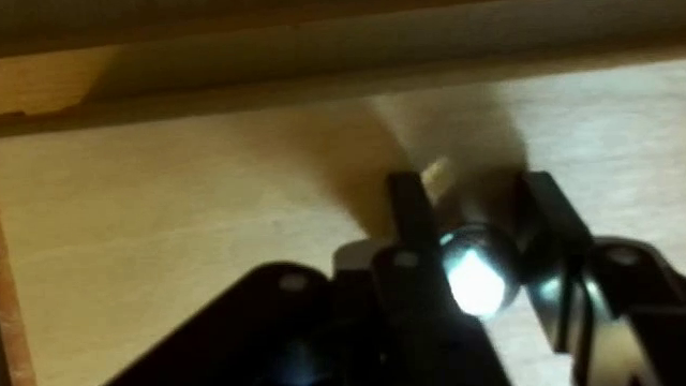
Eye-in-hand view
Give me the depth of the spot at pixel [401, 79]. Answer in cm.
17.7 cm.
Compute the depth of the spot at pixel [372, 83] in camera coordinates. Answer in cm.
17.7 cm.
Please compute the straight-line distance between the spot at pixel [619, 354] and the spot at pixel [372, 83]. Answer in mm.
86 mm.
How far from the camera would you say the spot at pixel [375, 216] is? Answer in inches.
7.2 in.
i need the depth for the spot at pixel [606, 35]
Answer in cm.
21.4 cm.
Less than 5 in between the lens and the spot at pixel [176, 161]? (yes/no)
No.
